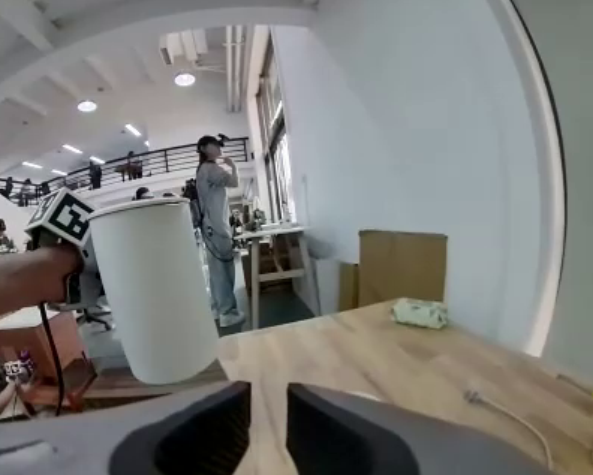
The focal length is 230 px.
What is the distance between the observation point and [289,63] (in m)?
2.266

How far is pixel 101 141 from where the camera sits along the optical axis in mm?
5305

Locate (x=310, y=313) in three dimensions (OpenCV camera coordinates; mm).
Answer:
(131, 657, 1886)

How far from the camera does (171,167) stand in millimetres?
6065

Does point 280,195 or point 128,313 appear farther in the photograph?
point 280,195

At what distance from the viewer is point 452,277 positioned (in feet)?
2.536

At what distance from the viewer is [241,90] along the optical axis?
5.780 meters

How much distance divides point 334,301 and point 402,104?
4.425 feet

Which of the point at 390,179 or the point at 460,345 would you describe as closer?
the point at 460,345

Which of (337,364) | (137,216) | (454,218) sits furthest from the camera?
(454,218)

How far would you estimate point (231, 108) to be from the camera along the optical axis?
6291mm

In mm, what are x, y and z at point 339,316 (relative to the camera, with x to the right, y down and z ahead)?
(159, 284, 787)

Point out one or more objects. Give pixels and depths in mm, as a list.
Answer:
- white bucket [148,286]: 218 mm

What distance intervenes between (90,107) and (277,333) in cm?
761.6

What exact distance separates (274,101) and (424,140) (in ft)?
15.386

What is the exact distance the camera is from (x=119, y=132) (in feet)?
17.874

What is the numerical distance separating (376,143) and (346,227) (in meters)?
0.623

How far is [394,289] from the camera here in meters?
1.094
